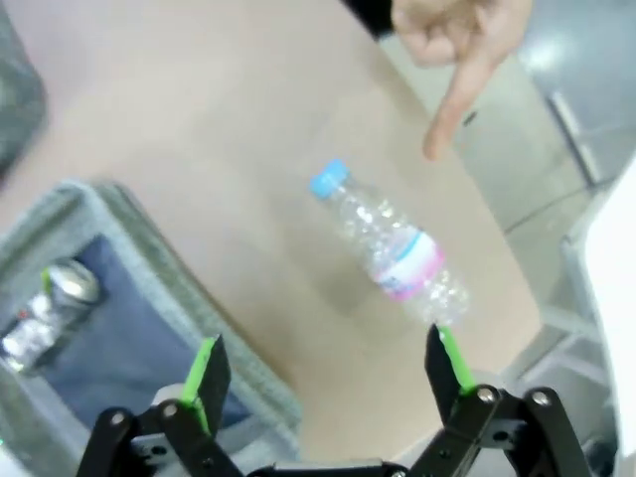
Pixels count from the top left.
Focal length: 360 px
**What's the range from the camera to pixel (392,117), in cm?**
31.0 cm or so.

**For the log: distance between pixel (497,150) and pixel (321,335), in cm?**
Somewhere around 129.0 cm.

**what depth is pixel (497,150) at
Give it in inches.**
Roughly 50.4 in from the viewpoint.

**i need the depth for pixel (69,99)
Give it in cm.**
I'd estimate 26.2 cm.

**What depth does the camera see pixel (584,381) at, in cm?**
That's 149.4 cm.

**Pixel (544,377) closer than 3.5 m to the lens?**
yes

